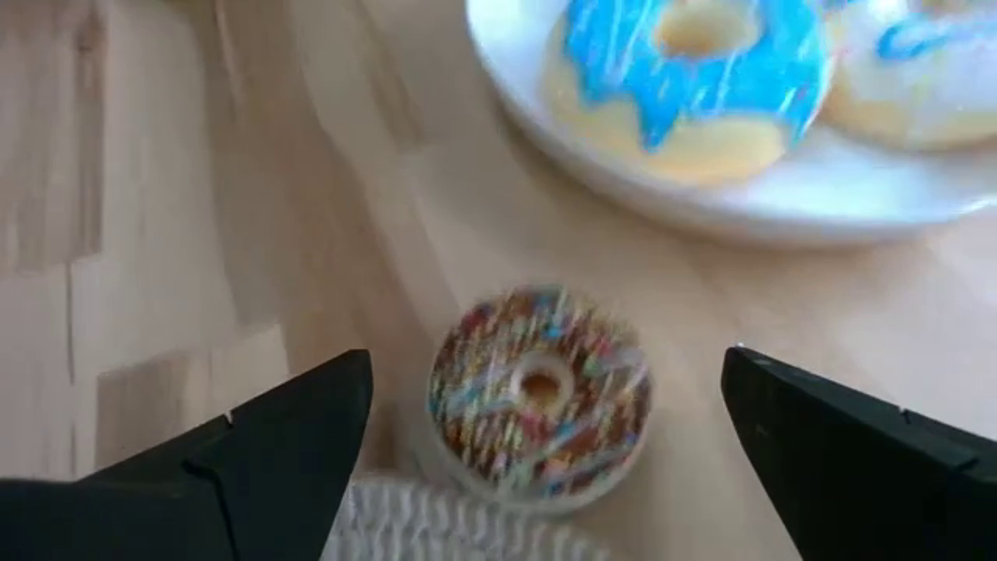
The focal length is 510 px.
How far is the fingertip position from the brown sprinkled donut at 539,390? Estimated at 0.6 centimeters.
